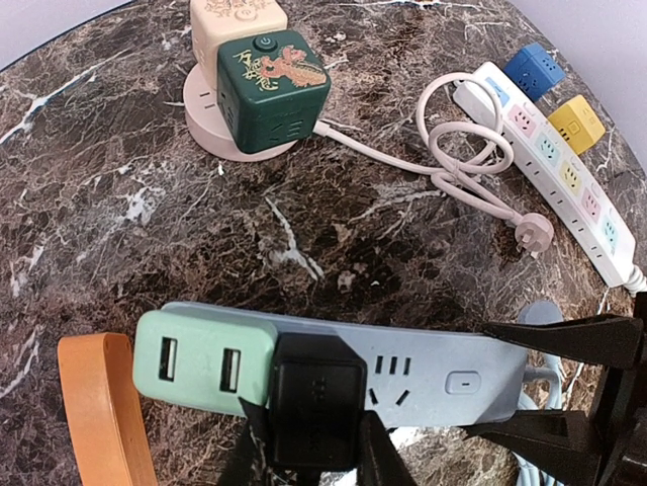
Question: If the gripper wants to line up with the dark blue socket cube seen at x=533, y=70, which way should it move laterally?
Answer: right

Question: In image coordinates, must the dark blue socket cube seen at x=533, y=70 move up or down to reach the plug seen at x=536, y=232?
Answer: down

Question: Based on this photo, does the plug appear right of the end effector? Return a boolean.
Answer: true

